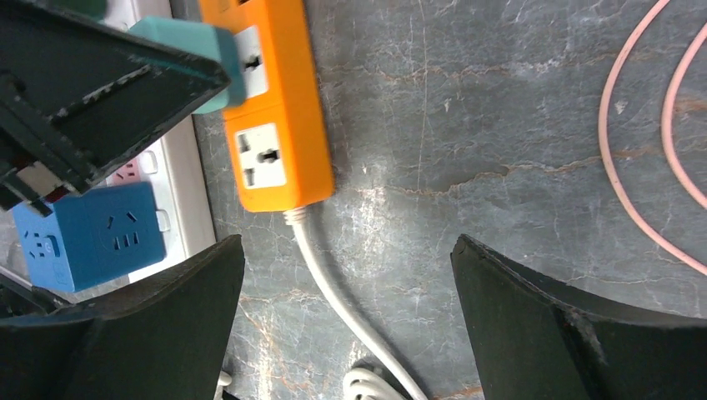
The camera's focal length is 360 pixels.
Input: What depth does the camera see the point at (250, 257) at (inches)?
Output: 10.5 in
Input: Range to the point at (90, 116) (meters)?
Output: 0.130 m
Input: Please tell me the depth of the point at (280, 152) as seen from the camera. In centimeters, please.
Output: 19.1 cm
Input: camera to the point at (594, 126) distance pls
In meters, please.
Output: 0.156 m
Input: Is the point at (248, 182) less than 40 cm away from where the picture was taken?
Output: yes
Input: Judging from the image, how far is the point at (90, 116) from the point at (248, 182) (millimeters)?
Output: 86 mm
